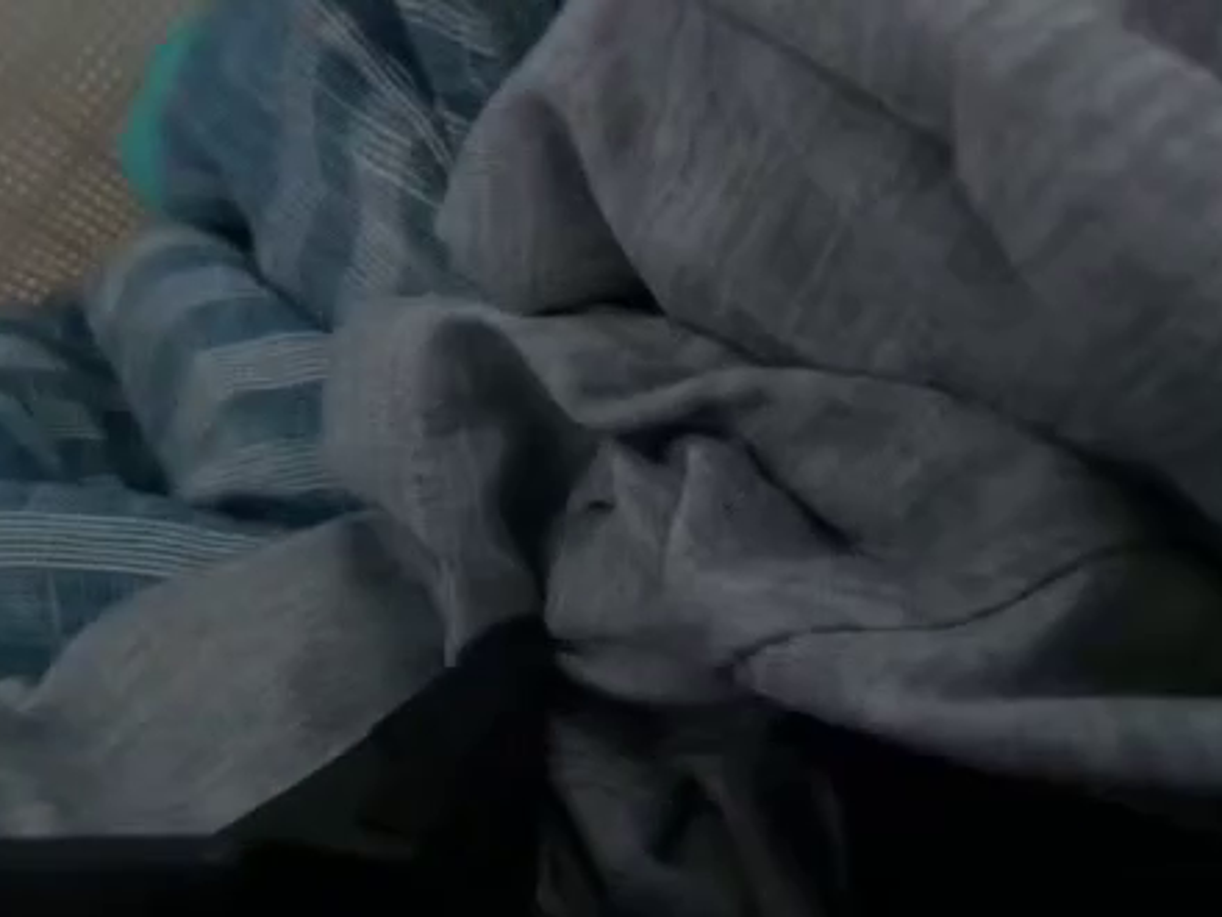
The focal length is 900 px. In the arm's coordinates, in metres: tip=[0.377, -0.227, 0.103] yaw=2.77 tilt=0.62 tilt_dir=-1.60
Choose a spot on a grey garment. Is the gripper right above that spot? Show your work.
Grey garment: at (815, 501)
Spot straight below the gripper: (680, 658)
Offset right in the picture ≈ 0.016 m
Offset up in the picture ≈ 0.014 m
Picture right, in the arm's axes = (cos(yaw), sin(yaw)) = (cos(2.77), sin(2.77)) = (-0.932, 0.363)
Picture up, in the arm's axes = (-sin(yaw), cos(yaw)) = (-0.363, -0.932)
Move = offset right × picture right + offset up × picture up = 0.016 × (-0.932, 0.363) + 0.014 × (-0.363, -0.932) = (-0.020, -0.007) m
New position = tip + move = (0.377, -0.227) + (-0.020, -0.007) = (0.357, -0.234) m
Distance to move = √((-0.020)² + (-0.007)²) = 0.021 m
Lined up (within 0.02 m)? 0.021 ≥ 0.02, so no
